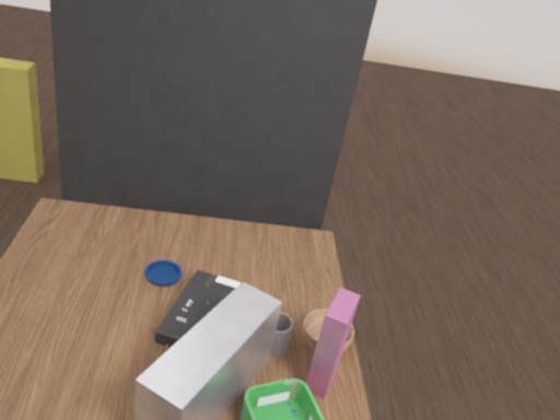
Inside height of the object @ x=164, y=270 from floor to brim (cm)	0.6 cm
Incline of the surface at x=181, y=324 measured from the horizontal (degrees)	0 degrees
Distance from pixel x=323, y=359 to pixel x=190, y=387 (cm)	17.2 cm
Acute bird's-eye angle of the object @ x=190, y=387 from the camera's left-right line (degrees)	60 degrees
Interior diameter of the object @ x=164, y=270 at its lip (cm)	4.4 cm
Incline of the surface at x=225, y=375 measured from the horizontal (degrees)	90 degrees
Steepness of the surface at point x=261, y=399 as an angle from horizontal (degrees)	89 degrees
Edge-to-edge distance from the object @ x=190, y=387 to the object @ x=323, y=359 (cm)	5.6 cm
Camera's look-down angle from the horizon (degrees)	32 degrees
